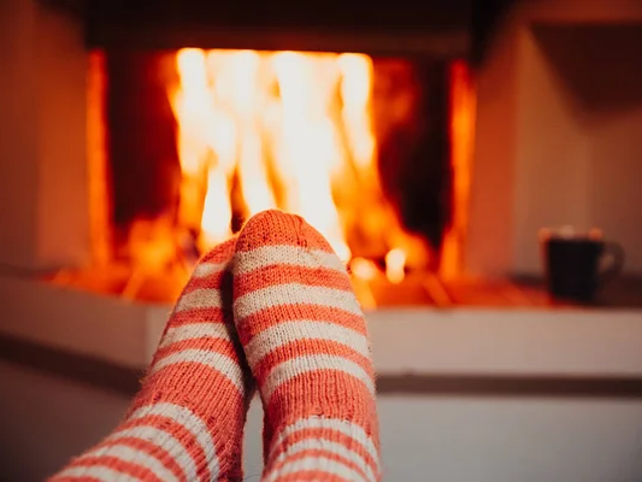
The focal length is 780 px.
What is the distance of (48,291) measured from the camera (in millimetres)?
1064

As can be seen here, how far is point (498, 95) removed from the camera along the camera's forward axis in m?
1.21

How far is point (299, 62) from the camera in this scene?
1266mm

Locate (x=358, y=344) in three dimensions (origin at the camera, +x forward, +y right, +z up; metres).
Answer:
(0.83, 0.04, -0.11)

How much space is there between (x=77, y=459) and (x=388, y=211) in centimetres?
80

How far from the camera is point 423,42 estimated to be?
3.94 feet

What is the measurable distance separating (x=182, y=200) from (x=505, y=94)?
55 cm

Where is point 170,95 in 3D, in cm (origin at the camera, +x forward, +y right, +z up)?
(129, -25, 24)

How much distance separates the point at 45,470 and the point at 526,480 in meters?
0.68

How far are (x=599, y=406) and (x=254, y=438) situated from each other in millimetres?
457

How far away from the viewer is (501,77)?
1190 millimetres

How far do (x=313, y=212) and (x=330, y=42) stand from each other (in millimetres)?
284

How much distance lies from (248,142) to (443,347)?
0.51 metres

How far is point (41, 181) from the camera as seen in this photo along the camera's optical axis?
45.7 inches

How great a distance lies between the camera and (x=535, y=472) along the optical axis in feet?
3.44

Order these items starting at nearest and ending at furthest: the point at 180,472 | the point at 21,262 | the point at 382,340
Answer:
the point at 180,472
the point at 382,340
the point at 21,262

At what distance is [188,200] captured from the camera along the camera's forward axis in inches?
51.5

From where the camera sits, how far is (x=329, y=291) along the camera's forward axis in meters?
0.88

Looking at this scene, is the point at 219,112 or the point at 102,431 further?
the point at 219,112

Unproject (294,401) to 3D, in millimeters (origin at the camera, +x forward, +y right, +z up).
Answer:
(723, -24, -149)

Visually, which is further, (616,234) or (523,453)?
(616,234)

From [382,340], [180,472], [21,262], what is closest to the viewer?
[180,472]
